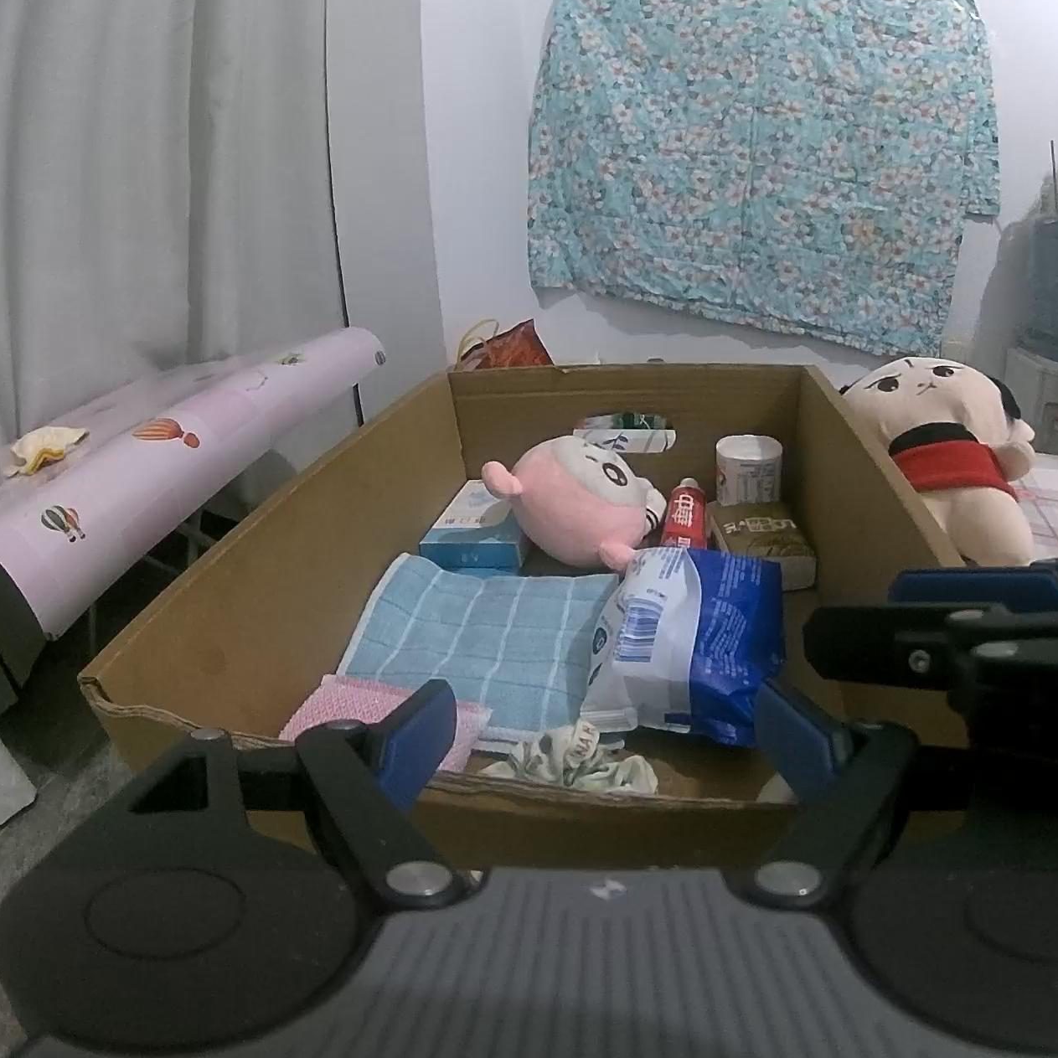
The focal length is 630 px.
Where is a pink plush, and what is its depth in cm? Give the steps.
Pixel: (579, 503)
Edges: (533, 540), (613, 452)
Span in pixels = √((613 - 533)² + (540 - 452)²) = 119 px
Real span ≈ 7.4 cm
Distance from the camera = focal length × real span / span in pixels = 630 × 7.4 / 119 = 39.2 cm
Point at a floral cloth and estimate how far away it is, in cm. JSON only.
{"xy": [778, 154], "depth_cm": 132.1}
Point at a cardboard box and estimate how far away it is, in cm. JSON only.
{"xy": [229, 650], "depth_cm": 21.7}
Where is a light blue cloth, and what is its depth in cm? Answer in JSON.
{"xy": [508, 642], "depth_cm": 32.0}
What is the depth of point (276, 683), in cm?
24.4
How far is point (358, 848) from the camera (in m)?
0.06
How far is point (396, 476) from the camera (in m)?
0.37
